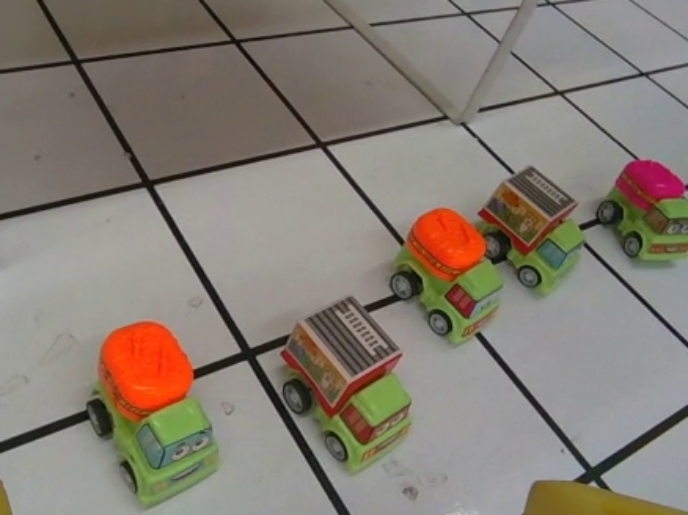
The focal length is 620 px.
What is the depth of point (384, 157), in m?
0.338
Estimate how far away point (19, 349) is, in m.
0.226
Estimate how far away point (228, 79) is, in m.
0.356
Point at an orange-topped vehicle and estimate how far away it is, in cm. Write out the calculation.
Location: (443, 270)
Opposite edges: (408, 236), (492, 316)
Apparent size = √((492 − 408)² + (316 − 236)²) = 116 px
Physical size ≈ 4.9 cm
Depth = focal length × physical size / apparent size = 620 × 4.9 / 116 = 26.2 cm
